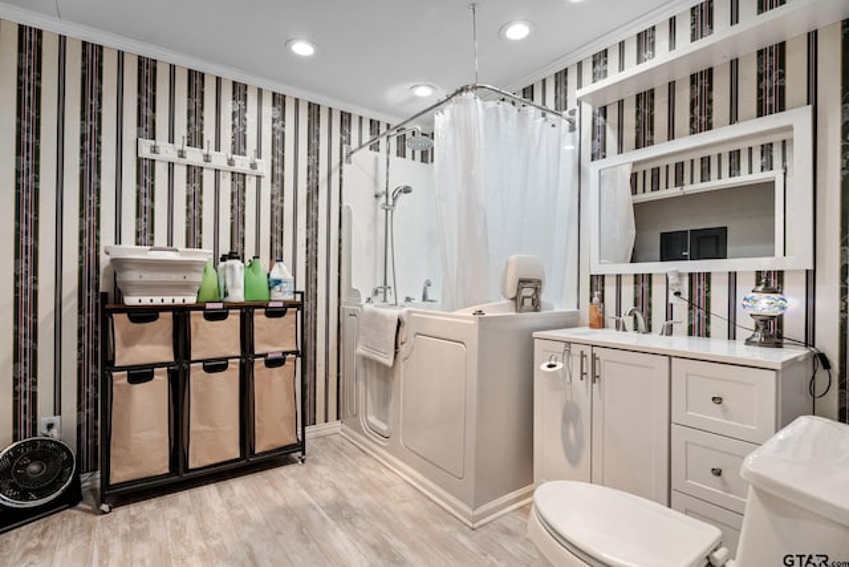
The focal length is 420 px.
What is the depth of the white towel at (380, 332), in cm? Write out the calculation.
Edges: (393, 307), (382, 364)
Physical size ≈ 35.8 cm
Apparent size = √((393 - 382)² + (364 - 307)²) = 58 px
Distance = focal length × physical size / apparent size = 420 × 35.8 / 58 = 259.2 cm
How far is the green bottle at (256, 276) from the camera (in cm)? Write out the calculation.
Edges: (256, 256), (256, 301)
Physical size ≈ 27.8 cm
Apparent size = 301 - 256 = 45 px
Distance = focal length × physical size / apparent size = 420 × 27.8 / 45 = 259.5 cm
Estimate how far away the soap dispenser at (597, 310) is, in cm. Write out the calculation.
Edges: (596, 292), (596, 329)
Physical size ≈ 20.1 cm
Apparent size = 329 - 292 = 37 px
Distance = focal length × physical size / apparent size = 420 × 20.1 / 37 = 228.2 cm
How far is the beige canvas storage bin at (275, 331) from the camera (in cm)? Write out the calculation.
Edges: (252, 331), (298, 331)
Physical size ≈ 27.6 cm
Apparent size = 298 - 252 = 46 px
Distance = focal length × physical size / apparent size = 420 × 27.6 / 46 = 252.0 cm
